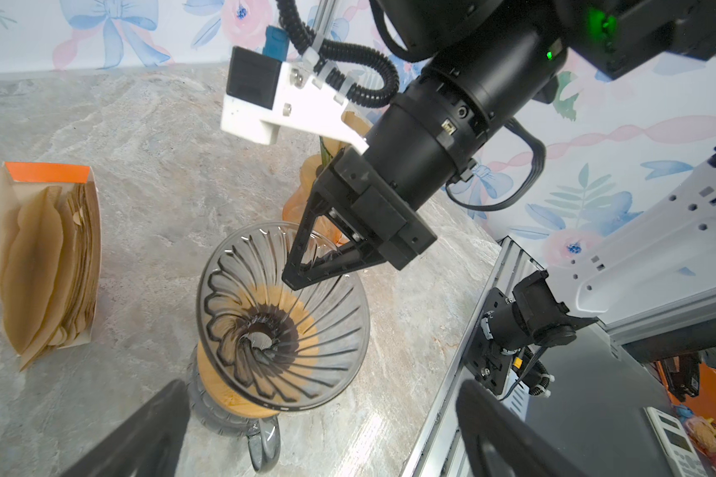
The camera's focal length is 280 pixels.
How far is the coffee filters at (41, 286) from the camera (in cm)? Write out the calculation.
True span ~ 15.3 cm
Edges: (41, 163), (41, 353)
Span in pixels = 353 - 163 = 190 px
Distance = focal length * true span / span in pixels = 280 * 15.3 / 190 = 22.5 cm
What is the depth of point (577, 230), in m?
0.62
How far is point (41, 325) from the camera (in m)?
0.25
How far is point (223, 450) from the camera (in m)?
0.27
